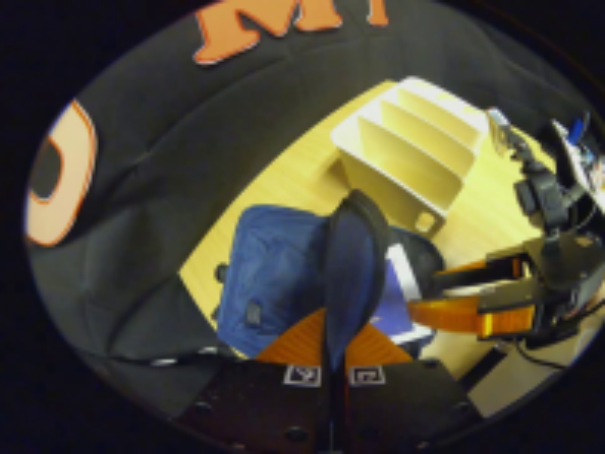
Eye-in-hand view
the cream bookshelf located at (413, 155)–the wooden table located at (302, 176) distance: 0.293 m
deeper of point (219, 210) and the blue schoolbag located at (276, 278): point (219, 210)
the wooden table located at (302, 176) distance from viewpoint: 0.515 m
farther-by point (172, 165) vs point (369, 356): 0.239 m
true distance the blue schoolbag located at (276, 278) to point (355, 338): 0.249 m
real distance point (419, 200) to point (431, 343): 0.311 m
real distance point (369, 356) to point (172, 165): 0.423 m
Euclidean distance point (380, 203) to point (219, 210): 0.417 m
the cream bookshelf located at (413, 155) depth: 0.292 m
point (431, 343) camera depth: 0.266 m
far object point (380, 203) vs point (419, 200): point (380, 203)
